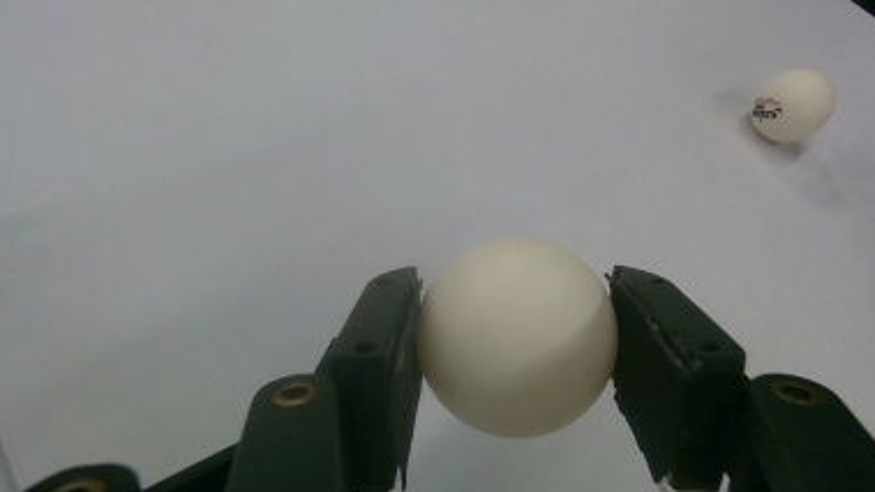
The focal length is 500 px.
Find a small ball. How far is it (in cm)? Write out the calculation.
Position in the image: (793, 105)
Edges: (760, 89), (826, 122)
Size in the image = √((826 - 760)² + (122 - 89)²) = 74 px
Actual size ≈ 3.9 cm
Distance = focal length · actual size / size in the image = 500 · 3.9 / 74 = 26.4 cm
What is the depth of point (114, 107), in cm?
21.0
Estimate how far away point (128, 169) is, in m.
0.20
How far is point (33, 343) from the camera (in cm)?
16.3
